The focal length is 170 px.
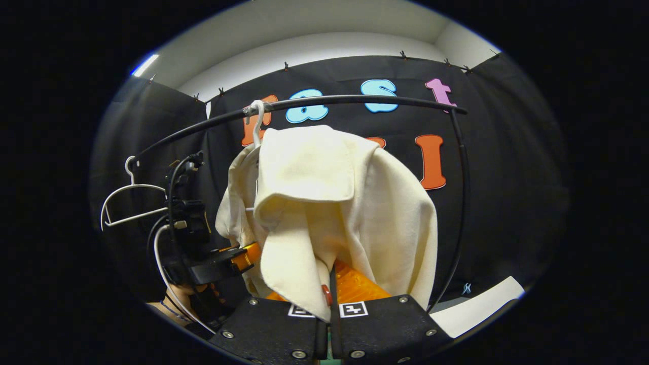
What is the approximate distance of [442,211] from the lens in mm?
701

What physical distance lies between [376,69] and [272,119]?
28.60 inches

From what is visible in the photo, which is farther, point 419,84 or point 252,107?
point 419,84

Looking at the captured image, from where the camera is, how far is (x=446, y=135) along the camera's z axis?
650 mm

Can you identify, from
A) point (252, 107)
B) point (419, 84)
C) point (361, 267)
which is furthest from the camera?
point (419, 84)

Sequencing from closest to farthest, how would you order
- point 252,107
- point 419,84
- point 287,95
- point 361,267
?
point 361,267, point 252,107, point 419,84, point 287,95

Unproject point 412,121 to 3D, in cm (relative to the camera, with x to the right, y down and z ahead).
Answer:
(44.1, -37.4, 67.6)

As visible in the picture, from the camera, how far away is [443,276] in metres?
0.74

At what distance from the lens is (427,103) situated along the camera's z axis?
234mm

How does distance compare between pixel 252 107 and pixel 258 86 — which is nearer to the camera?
pixel 252 107

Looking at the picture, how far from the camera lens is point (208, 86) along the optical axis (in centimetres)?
84.5

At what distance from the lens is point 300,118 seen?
0.80 metres

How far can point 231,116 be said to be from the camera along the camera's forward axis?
8.32 inches

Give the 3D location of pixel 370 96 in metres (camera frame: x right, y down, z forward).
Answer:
(0.076, -0.170, 0.225)

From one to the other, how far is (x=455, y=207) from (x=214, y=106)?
1.77 m

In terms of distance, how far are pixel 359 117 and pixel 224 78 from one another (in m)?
1.17

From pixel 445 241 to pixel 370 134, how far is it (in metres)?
0.83

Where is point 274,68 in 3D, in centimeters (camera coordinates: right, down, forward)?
(-37.4, -97.2, 83.4)

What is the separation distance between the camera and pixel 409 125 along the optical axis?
0.68 meters

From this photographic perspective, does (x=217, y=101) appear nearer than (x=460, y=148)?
No

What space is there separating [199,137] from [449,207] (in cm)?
172.0

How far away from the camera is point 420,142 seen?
678mm

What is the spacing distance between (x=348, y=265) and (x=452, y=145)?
0.91 metres
